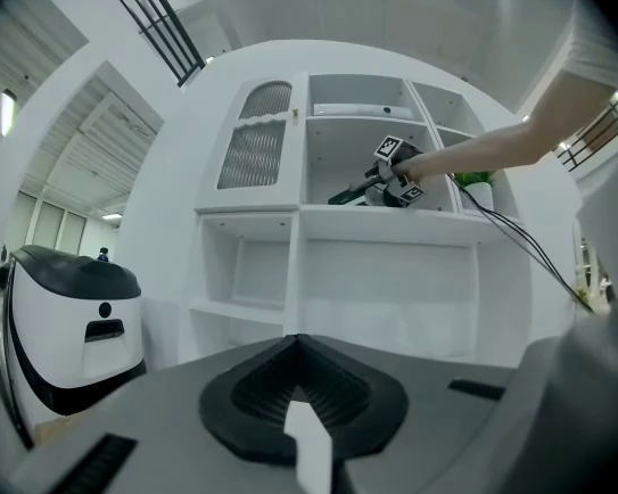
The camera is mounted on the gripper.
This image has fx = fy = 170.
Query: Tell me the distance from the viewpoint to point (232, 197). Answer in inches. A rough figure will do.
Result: approx. 16 in
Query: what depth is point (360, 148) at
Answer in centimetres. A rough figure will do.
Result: approx. 57 cm
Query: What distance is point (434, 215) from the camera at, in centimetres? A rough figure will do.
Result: approx. 36 cm
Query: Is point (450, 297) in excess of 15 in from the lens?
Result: yep
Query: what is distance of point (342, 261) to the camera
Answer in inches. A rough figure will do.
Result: approx. 24 in
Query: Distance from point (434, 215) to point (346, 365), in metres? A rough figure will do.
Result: approx. 0.43 m
